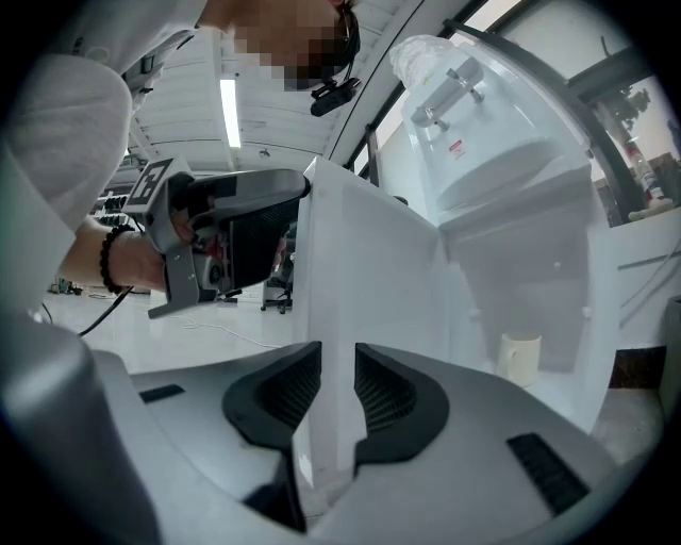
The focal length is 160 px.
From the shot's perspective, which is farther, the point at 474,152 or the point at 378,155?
the point at 378,155

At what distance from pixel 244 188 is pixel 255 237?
0.06 meters

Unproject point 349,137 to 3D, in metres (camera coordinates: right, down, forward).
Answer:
(0.119, -1.996, 2.089)

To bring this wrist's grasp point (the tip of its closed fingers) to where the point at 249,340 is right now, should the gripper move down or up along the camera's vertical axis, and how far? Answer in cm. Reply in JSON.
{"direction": "down", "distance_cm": 49.0}

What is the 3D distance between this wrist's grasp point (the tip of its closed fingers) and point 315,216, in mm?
98

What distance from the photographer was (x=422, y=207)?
3.719 ft

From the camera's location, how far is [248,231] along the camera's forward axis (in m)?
0.14

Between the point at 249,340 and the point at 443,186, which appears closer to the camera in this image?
the point at 443,186

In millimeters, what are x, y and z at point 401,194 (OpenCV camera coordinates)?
(554, -676, 1366)

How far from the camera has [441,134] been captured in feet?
0.93

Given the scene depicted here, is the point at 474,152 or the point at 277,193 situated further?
the point at 474,152

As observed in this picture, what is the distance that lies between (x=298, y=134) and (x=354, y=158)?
1.05 meters

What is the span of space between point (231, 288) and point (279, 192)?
108 millimetres

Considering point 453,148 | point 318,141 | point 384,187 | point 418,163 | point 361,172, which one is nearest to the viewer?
point 453,148

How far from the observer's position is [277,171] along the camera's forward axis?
0.11 m

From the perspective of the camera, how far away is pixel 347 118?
1.80 meters

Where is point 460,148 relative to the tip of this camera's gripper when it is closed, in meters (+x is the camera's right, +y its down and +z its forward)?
(0.255, -0.302, 0.138)

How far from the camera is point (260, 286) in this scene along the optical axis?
2346 mm

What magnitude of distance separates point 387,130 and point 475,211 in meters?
2.12

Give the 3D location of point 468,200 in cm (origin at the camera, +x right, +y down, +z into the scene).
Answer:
(20.9, -11.0, 21.3)

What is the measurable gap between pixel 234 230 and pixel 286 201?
0.198 ft

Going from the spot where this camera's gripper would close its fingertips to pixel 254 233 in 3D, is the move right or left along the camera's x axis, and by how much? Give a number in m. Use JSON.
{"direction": "left", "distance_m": 0.079}

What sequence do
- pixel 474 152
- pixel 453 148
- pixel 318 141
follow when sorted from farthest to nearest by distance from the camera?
pixel 318 141, pixel 453 148, pixel 474 152

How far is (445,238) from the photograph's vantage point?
293 mm

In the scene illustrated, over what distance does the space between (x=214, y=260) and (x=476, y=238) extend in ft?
1.24

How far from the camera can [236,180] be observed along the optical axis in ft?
0.33

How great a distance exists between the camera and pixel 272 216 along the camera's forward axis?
150 millimetres
